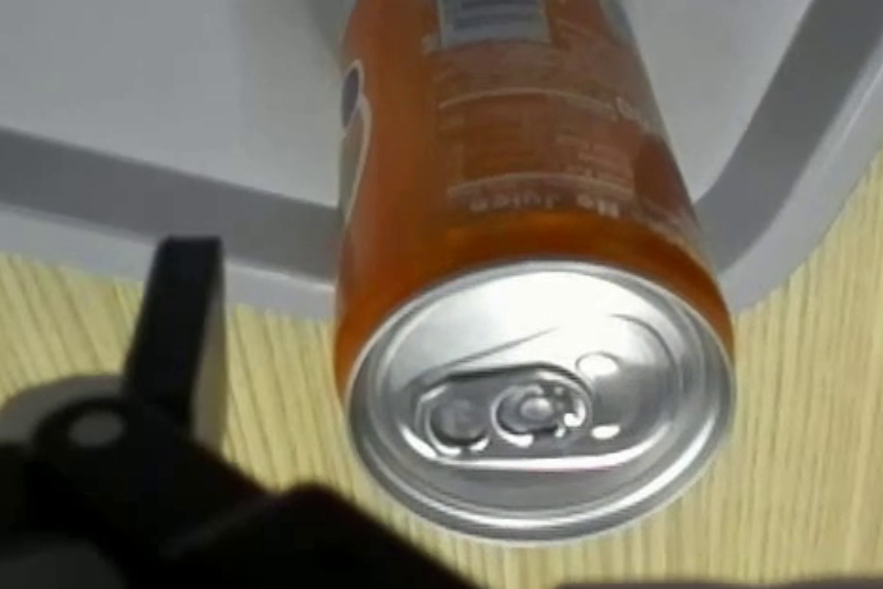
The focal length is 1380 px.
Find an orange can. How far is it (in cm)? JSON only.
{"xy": [506, 127], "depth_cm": 20.5}
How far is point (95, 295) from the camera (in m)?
0.321
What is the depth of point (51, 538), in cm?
10.5
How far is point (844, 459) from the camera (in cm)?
34.6
